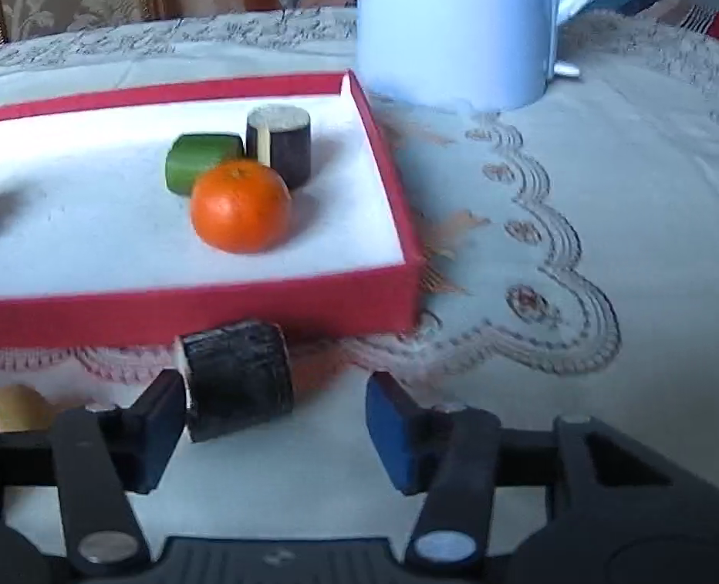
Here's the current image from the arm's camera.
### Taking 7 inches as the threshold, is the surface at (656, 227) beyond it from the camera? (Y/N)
Y

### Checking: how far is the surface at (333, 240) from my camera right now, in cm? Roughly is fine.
26

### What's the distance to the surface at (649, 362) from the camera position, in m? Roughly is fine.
0.20

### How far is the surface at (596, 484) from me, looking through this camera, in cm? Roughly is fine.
7

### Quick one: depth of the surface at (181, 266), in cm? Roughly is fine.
24

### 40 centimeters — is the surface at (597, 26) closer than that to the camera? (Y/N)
N

